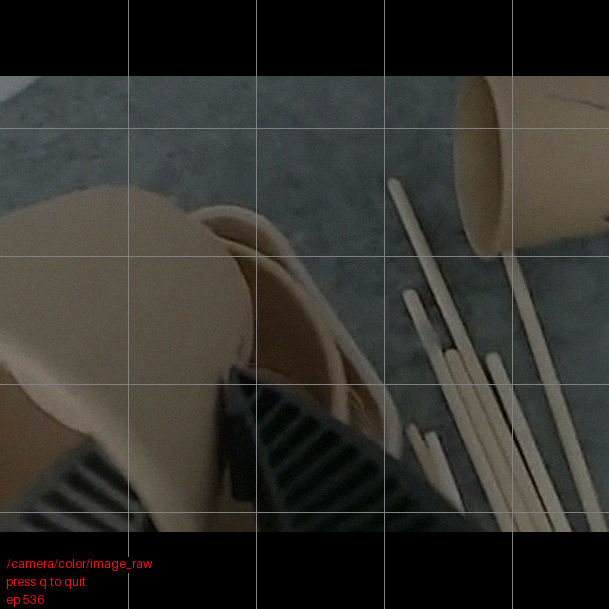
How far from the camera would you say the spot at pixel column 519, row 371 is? It's roughly 0.328 m from the lens.
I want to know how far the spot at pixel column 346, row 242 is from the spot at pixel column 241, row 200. 0.052 m
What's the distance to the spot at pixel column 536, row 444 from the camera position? It's about 0.319 m away.
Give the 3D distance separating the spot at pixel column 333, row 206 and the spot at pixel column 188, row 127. Best guess: 0.081 m.
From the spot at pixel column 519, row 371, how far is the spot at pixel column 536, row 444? Around 0.028 m.
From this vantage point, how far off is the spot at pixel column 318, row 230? Close to 0.360 m.
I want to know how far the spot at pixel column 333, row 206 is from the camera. Close to 0.363 m.
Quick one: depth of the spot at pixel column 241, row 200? Approximately 0.371 m.
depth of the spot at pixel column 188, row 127 The spot at pixel column 188, row 127 sits about 0.388 m away.
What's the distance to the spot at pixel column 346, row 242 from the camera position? The depth is 0.357 m.
